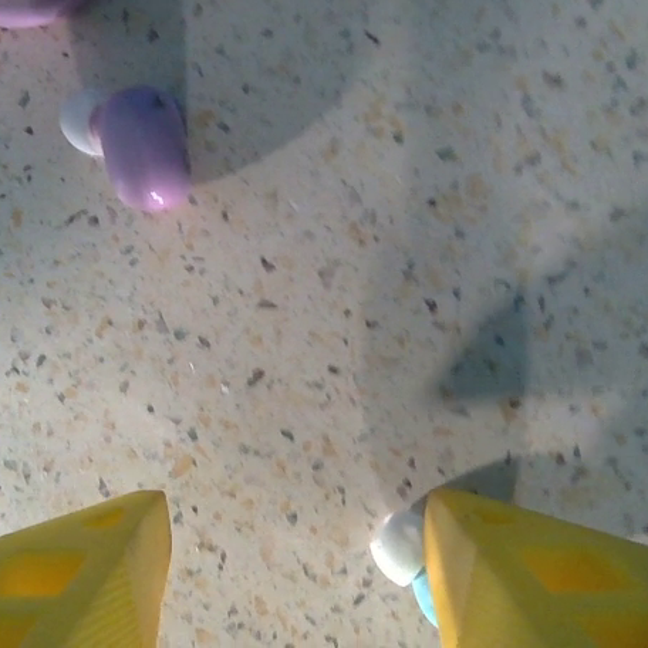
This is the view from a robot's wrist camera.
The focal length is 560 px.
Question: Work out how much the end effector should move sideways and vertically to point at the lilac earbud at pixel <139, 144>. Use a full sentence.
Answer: Lining the jaws up with the lilac earbud at pixel <139, 144> requires a translation of 2.6 centimeters to the left and 5.6 centimeters up.

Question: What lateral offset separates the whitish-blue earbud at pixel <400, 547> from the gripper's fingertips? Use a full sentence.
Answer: I need to move sideways to line up with the whitish-blue earbud at pixel <400, 547>, and the move is 2.0 centimeters to the right.

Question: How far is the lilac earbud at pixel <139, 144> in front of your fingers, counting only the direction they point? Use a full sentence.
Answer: The along-axis distance from the fingertips to the lilac earbud at pixel <139, 144> works out to 2.7 centimeters.

